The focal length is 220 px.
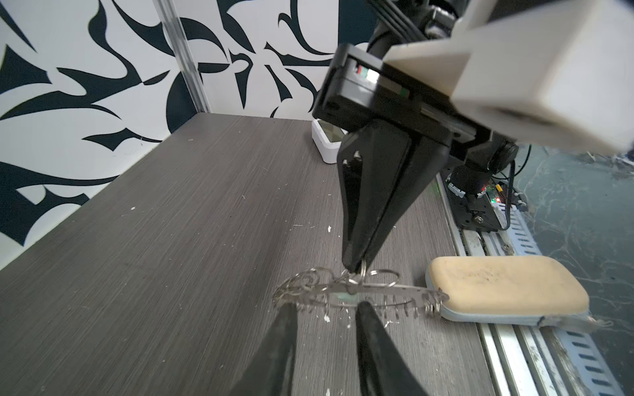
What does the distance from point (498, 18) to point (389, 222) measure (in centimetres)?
8.7

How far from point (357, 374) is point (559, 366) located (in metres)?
0.231

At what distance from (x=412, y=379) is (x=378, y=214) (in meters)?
0.070

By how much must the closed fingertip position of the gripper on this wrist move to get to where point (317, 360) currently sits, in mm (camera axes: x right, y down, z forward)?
(-8, 137, 166)

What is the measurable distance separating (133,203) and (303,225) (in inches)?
13.86

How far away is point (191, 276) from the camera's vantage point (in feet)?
1.094

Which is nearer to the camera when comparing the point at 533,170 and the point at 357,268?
the point at 357,268

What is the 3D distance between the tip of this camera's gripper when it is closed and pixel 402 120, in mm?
94

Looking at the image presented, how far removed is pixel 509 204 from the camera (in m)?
0.375

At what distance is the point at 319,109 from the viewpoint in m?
0.143

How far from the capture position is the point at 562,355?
0.850 feet

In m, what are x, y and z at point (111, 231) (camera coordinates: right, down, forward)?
(-0.383, 0.070, 0.396)

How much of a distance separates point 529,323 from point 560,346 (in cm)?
4.4

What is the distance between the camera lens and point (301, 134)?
62.3 cm

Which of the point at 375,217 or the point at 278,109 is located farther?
the point at 278,109

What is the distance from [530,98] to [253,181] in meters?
0.481

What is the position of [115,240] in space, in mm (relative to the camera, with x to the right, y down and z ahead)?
(-362, 83, 382)

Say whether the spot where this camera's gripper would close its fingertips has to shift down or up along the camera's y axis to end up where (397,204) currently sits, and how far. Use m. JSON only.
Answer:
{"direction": "up", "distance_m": 0.043}

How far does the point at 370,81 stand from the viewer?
111 millimetres

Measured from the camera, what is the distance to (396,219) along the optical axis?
0.400ft

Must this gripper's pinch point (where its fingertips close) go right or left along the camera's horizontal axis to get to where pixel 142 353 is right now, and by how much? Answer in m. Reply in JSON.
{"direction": "left", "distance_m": 0.219}

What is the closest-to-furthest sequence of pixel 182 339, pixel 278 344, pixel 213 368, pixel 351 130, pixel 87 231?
pixel 278 344 < pixel 351 130 < pixel 213 368 < pixel 182 339 < pixel 87 231

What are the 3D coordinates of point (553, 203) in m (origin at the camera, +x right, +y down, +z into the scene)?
(0.438, 0.027, 0.425)

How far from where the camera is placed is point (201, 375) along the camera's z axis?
0.822 feet

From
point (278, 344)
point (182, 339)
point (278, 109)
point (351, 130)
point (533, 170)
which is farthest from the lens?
point (278, 109)

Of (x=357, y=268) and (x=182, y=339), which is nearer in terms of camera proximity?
(x=357, y=268)

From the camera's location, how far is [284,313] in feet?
0.273
